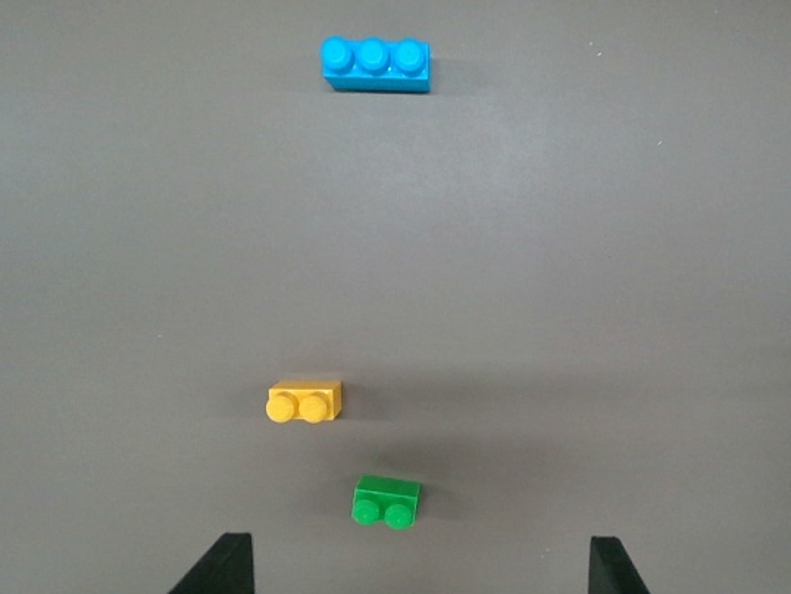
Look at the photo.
The gap from the gripper tips to the yellow block is around 15 inches.
